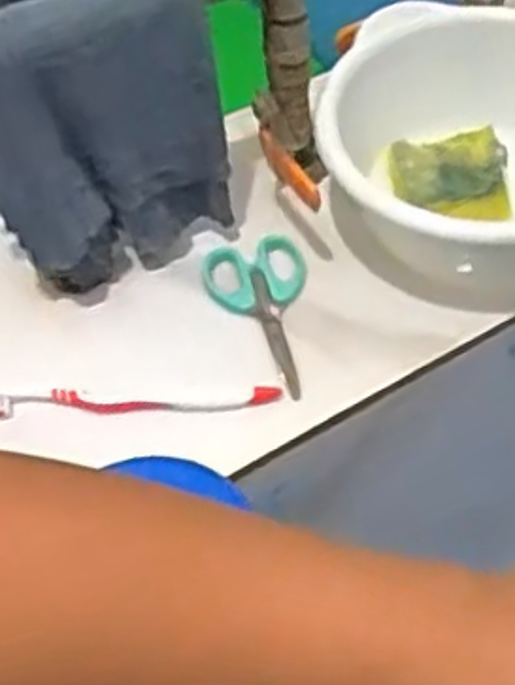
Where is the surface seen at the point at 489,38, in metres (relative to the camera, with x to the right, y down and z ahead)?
(0.150, -0.193, 0.694)

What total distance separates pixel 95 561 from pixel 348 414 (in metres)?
0.328

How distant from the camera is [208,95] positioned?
2.076ft

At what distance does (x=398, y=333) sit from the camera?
0.645 metres

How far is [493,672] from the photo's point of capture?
0.331 metres

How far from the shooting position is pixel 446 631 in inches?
12.96

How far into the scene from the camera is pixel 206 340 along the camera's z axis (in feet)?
2.139

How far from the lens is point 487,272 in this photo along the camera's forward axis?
26.20 inches

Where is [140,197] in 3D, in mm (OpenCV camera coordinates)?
(-67, -84, 655)

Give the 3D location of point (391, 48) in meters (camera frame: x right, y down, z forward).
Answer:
(0.088, -0.186, 0.700)

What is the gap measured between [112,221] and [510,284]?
0.805 feet

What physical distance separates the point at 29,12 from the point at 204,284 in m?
0.185

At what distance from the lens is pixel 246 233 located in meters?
0.715

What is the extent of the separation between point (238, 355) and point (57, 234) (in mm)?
124

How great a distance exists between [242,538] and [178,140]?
0.357 meters

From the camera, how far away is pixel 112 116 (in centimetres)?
62.4

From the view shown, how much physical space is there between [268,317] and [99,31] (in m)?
0.184

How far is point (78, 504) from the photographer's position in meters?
0.318
